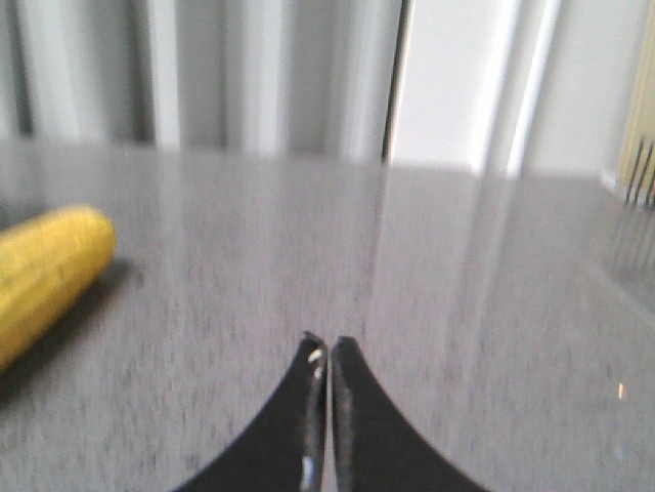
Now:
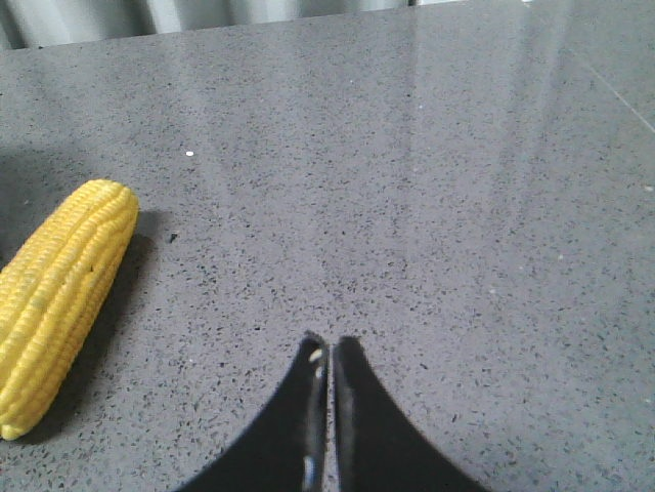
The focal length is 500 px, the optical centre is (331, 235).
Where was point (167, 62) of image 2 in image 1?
[162, 163]
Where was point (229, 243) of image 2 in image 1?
[195, 292]
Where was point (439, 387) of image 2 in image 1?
hidden
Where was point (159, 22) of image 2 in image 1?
[161, 137]
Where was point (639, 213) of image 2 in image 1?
[575, 320]
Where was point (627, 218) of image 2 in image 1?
[566, 322]
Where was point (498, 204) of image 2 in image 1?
[452, 297]
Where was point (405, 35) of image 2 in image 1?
[376, 178]
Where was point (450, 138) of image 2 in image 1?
[411, 247]
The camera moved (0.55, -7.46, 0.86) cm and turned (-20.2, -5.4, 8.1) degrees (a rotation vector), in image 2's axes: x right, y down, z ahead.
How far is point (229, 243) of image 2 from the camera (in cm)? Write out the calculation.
Same point in image 1: (195, 292)
Lens distortion: small
With the camera's turn undone = (195, 292) rotated by (20.2, 5.4, -8.1) degrees = (240, 130)
Shift in y = 130 - 243 = -113 px
Pixels from centre = 130 - 235 = -105 px
Depth = (focal length × move down - pixels from centre × move ahead) / shift = (500 × (-7.46) - (-105) × 0.86) / (-113) = (-3730 - (-90.3)) / (-113) = -3639.7 / (-113) = 32.2 cm
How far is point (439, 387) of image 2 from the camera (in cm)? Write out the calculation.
Same point in image 1: hidden, so can't triangulate
Depth by eye ≈ 23.9 cm
